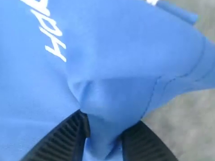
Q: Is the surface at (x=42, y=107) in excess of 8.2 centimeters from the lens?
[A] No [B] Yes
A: [B]
